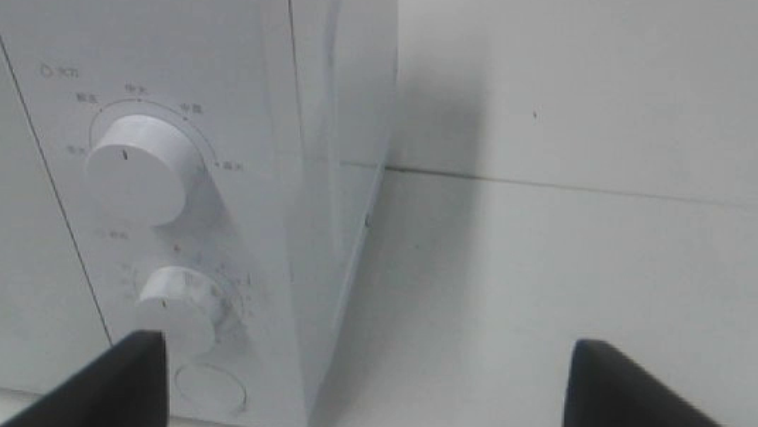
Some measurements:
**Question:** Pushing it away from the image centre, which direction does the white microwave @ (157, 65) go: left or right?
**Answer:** left

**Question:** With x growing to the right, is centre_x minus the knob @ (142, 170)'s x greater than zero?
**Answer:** yes

